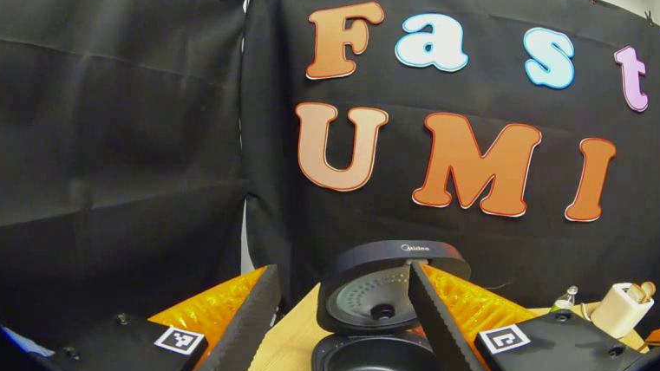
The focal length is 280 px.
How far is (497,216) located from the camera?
715 mm

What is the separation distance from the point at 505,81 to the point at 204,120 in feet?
3.141

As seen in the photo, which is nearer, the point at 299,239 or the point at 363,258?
the point at 363,258

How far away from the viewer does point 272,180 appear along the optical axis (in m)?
1.032

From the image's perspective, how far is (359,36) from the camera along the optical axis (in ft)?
2.617

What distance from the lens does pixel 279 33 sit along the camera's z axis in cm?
92.3

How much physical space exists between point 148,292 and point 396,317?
69.7 cm

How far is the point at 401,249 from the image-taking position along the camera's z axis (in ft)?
1.122

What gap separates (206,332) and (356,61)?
0.909m

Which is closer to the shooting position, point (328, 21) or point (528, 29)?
point (528, 29)

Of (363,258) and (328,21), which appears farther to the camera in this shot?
(328,21)

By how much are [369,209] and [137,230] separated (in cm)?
69.8

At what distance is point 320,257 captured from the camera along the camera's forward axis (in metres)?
1.016

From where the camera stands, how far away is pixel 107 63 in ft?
1.462

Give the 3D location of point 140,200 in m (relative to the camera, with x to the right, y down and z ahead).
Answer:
(-0.505, 0.064, 0.617)

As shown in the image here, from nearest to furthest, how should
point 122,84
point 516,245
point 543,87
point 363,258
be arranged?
point 363,258 → point 122,84 → point 543,87 → point 516,245

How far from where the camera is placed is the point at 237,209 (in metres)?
1.023

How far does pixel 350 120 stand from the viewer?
85.5cm

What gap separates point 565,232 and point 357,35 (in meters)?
1.001

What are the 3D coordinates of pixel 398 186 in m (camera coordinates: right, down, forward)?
(0.207, 0.007, 0.825)

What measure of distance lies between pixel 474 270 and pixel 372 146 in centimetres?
56.8

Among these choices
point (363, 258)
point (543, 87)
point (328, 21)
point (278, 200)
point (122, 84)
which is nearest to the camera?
point (363, 258)

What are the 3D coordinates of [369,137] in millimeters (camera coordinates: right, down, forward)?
(123, -167, 837)
